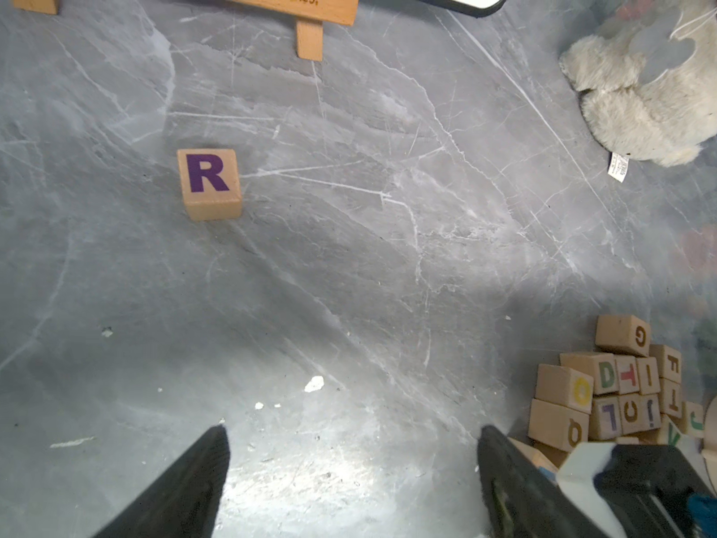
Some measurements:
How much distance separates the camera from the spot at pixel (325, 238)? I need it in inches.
8.4
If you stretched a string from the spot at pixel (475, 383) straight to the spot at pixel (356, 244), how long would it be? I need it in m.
0.143
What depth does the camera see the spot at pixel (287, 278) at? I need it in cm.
20.0
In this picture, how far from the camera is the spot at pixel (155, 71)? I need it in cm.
18.8
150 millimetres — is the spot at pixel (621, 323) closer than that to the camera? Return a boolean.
False
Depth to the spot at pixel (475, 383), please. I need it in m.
0.242
